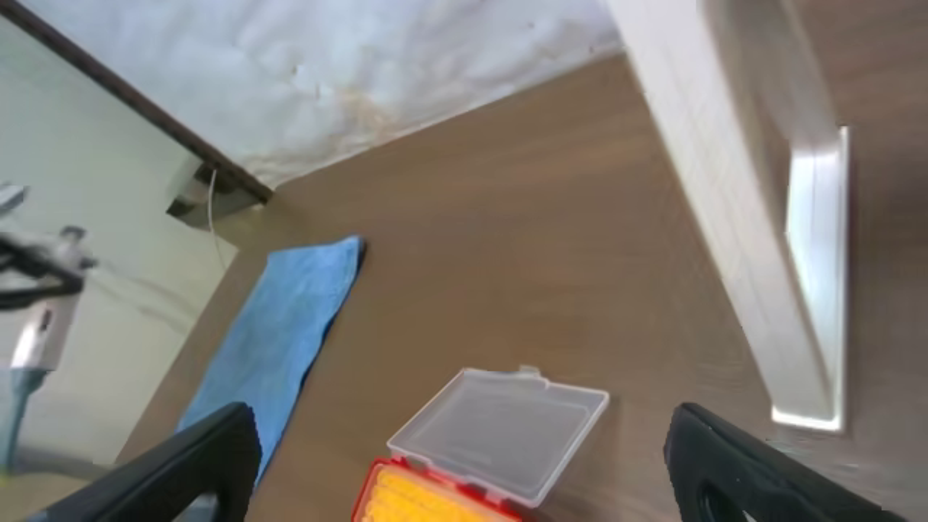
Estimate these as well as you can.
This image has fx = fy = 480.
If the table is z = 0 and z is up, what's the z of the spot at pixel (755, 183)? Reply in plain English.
Measured up from the table, the spot at pixel (755, 183) is at 14.1 centimeters.
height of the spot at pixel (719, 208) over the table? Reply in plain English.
Measured up from the table, the spot at pixel (719, 208) is at 13.4 centimeters.
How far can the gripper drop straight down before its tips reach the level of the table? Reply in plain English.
The fingertips are 19.1 centimeters off the table.
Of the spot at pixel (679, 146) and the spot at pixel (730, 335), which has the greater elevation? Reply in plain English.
Of the spot at pixel (679, 146) and the spot at pixel (730, 335), the spot at pixel (679, 146) is higher.
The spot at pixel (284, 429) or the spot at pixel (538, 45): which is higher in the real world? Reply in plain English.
Of the spot at pixel (284, 429) and the spot at pixel (538, 45), the spot at pixel (538, 45) is higher.
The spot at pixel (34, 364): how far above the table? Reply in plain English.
Measured up from the table, the spot at pixel (34, 364) is at 21.5 centimeters.
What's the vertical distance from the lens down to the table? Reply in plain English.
The lens's height over the table is 26.6 centimeters.
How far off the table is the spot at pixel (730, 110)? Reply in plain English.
Measured up from the table, the spot at pixel (730, 110) is at 16.6 centimeters.
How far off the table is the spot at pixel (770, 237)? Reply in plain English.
Relative to the table, the height of the spot at pixel (770, 237) is 11.9 centimeters.
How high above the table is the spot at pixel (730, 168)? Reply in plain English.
The spot at pixel (730, 168) is 14.8 centimeters above the table.
